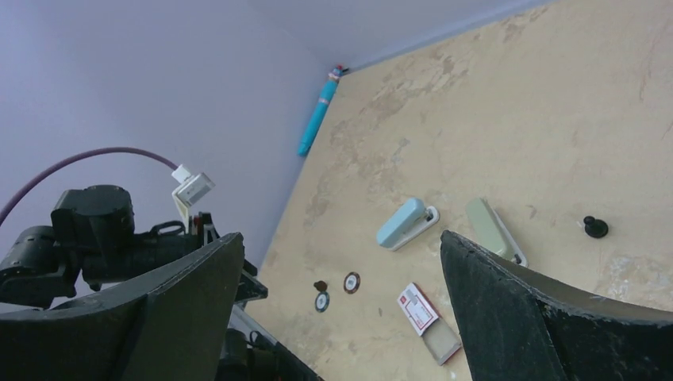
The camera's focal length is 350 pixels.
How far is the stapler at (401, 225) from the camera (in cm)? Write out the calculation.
Physical size ≈ 10.1 cm
Edges: (378, 242), (428, 206)
Apparent size = √((428 - 378)² + (242 - 206)²) = 62 px
Depth = focal length × physical size / apparent size = 350 × 10.1 / 62 = 57.0 cm
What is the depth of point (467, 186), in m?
0.527
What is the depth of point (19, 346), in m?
0.048
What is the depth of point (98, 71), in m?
0.720
